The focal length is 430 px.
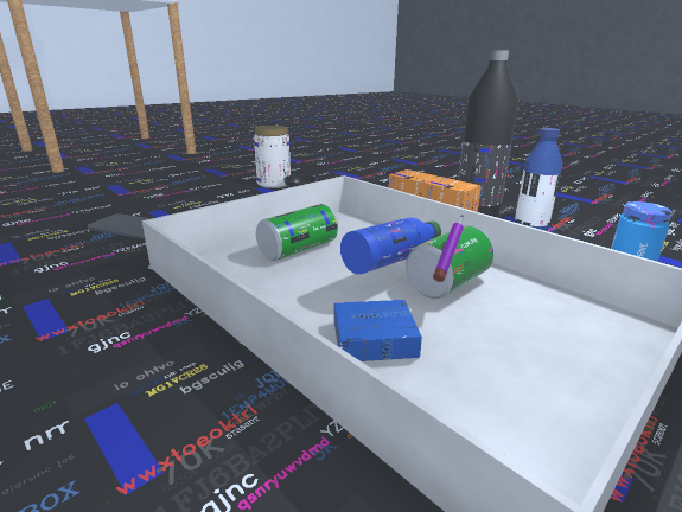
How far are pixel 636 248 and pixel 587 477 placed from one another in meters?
0.435

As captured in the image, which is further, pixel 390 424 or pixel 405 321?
pixel 405 321

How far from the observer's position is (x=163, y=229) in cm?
63.6

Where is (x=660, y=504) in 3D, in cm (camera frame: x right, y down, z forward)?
(23.2, 18.0, 31.0)

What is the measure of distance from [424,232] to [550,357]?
0.222 meters

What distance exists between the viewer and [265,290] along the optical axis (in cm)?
58.2

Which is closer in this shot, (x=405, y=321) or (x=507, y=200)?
(x=405, y=321)

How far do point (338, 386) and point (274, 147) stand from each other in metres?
0.748

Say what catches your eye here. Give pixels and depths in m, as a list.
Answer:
- jar [272,155]: 1.003 m
- can [295,231]: 0.649 m
- marker [448,250]: 0.517 m

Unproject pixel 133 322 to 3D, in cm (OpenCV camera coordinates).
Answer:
(-24.7, 7.9, 51.6)

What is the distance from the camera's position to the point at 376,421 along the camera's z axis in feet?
1.099

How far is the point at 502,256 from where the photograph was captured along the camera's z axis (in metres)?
0.652

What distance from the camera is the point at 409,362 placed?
44.9 cm

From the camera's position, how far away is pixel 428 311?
21.21 inches

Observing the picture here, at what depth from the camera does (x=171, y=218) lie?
0.639m

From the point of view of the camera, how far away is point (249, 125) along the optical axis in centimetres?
201.0

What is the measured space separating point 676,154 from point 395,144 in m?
1.003

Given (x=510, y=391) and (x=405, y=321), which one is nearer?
(x=510, y=391)
